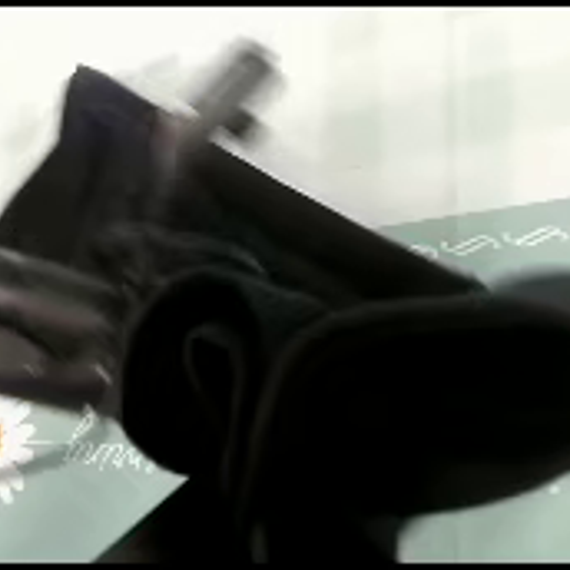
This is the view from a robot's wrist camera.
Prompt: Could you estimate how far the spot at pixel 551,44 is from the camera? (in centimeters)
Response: 43.3cm

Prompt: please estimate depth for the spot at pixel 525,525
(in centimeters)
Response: 39.4cm

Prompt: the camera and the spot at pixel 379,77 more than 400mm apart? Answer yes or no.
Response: yes

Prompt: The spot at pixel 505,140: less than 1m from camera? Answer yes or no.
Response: yes

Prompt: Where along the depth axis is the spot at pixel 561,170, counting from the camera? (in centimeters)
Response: 41.8cm

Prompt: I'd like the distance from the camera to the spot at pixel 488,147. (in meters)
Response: 0.441m

